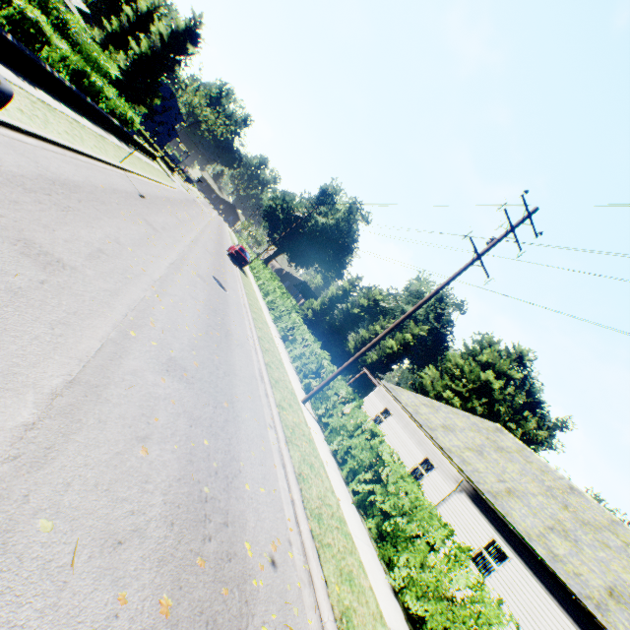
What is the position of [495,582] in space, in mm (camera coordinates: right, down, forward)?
(7401, 10950, 12906)

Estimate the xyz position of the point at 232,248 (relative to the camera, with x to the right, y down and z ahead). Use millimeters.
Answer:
(-7918, -6401, 30344)

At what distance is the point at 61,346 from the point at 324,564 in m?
5.08

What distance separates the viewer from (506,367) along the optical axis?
155ft

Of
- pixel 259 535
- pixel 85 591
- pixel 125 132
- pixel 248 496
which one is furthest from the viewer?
pixel 125 132

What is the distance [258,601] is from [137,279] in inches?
252

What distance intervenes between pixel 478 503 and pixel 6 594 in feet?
59.5

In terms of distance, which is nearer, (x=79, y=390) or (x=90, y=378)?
(x=79, y=390)

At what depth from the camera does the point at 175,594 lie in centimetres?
283

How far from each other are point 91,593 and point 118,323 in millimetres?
3803

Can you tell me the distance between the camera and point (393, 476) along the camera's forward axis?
872 centimetres

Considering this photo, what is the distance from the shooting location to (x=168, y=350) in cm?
602

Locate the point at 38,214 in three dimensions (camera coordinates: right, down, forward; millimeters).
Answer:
(-4814, -1759, 5492)

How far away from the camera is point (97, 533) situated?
263cm

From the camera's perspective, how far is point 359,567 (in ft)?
20.4

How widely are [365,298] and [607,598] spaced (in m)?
41.5

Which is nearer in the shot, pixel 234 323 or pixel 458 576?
pixel 458 576

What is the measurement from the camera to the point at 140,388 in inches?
176

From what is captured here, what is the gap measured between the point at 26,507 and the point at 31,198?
5.70 meters

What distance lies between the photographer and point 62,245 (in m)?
5.41

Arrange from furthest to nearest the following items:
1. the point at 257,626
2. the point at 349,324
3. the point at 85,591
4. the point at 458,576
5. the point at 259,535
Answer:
the point at 349,324
the point at 458,576
the point at 259,535
the point at 257,626
the point at 85,591

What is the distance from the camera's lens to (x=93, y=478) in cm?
293

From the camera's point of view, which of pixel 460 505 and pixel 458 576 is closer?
pixel 458 576
